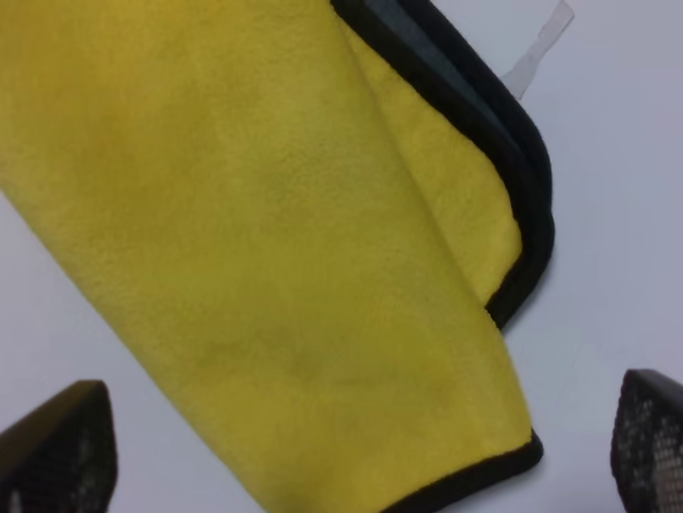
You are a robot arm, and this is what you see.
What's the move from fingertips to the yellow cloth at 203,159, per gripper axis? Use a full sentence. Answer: Along the gripper's own axes, the yellow cloth at 203,159 is offset from the fingertips by 4.5 cm to the left, 2.2 cm up and 10.9 cm forward.
